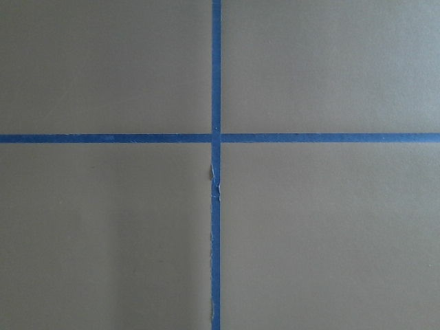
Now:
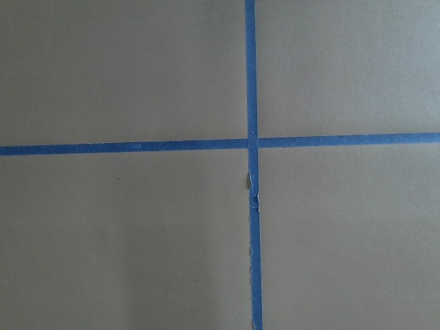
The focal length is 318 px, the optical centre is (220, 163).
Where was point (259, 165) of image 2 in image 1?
[221, 158]
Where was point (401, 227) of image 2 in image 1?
[348, 218]
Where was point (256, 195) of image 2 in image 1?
[217, 186]
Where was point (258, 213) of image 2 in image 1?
[219, 202]
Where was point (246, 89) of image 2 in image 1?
[211, 87]
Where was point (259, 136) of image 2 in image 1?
[222, 132]
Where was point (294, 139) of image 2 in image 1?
[254, 135]
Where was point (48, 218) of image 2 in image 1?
[27, 201]
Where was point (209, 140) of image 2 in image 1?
[176, 134]
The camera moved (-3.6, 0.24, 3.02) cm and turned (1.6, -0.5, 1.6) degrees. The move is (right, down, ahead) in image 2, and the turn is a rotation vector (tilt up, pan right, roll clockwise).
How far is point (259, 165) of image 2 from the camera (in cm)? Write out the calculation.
Match in image 1: (221, 158)
Lens distortion: small
With the camera's turn undone = (221, 158) rotated by (-1.6, 0.5, -1.6) degrees = (224, 167)
Shift in x = 224 - 259 = -35 px
Pixels from centre = 224 - 220 = 4 px
Depth = (focal length * move right - pixels from centre * move ahead) / shift = (318 * (-3.6) - 4 * 3.02) / (-35) = (-1144.8 - 12.08) / (-35) = -1156.88 / (-35) = 33.1 cm
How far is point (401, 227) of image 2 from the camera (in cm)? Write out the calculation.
Match in image 1: (348, 218)
Lens distortion: small
With the camera's turn undone = (348, 218) rotated by (-1.6, 0.5, -1.6) degrees = (354, 224)
Shift in x = 354 - 401 = -47 px
Pixels from centre = 354 - 220 = 134 px
Depth = (focal length * move right - pixels from centre * move ahead) / shift = (318 * (-3.6) - 134 * 3.02) / (-47) = (-1144.8 - 404.68) / (-47) = -1549.48 / (-47) = 33.0 cm
